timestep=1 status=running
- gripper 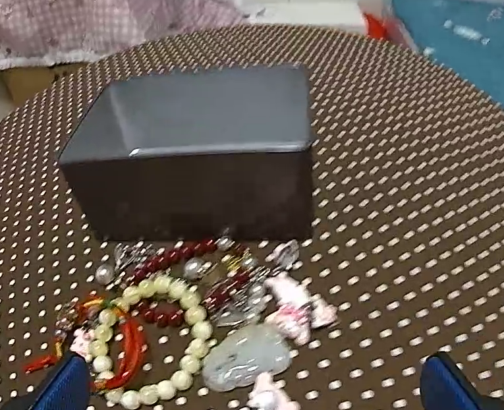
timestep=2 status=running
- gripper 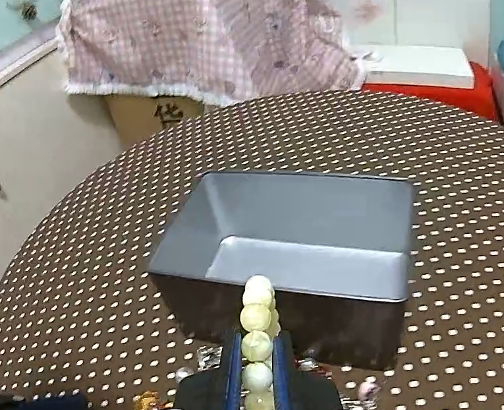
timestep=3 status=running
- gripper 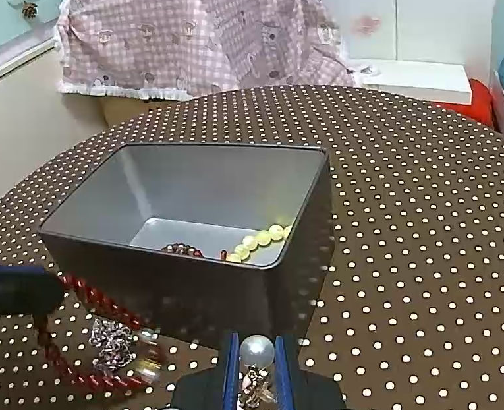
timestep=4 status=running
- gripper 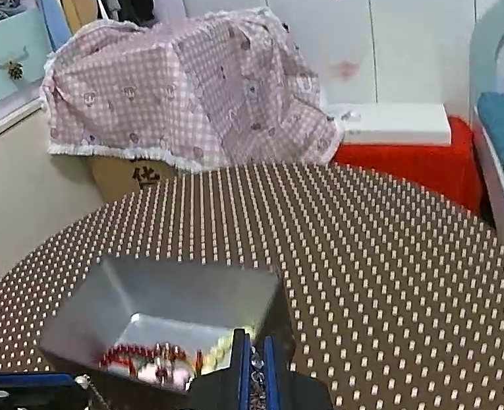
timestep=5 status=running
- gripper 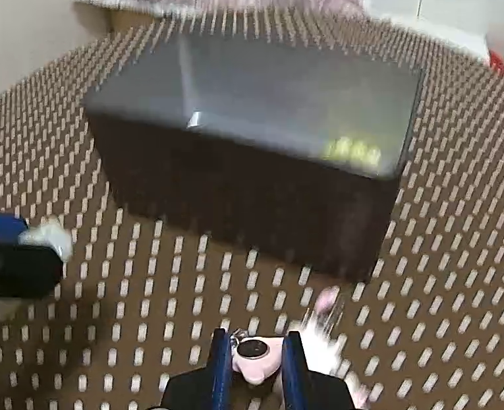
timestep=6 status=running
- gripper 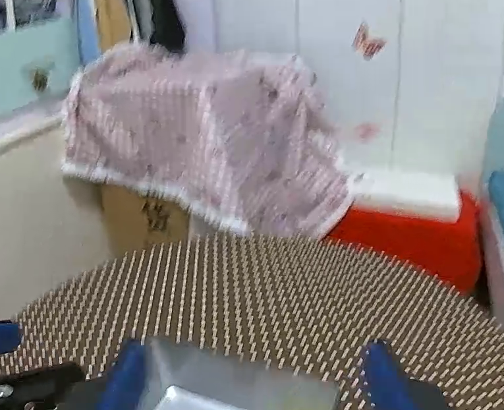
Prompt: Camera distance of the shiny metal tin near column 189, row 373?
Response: 29.2 centimeters

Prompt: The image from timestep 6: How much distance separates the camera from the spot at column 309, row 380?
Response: 24.4 centimeters

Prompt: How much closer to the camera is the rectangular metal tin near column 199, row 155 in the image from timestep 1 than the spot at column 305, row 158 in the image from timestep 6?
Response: 118.6 centimeters

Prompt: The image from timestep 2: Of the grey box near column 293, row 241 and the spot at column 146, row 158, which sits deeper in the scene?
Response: the spot at column 146, row 158

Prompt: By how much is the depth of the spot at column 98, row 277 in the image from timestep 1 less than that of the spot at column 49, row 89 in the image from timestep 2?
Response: 77.5 centimeters

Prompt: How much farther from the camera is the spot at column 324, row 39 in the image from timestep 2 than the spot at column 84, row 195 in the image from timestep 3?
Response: 106.0 centimeters

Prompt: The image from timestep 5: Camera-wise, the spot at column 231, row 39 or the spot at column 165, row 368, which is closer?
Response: the spot at column 165, row 368

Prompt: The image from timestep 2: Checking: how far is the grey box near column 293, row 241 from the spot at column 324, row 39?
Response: 117.9 centimeters

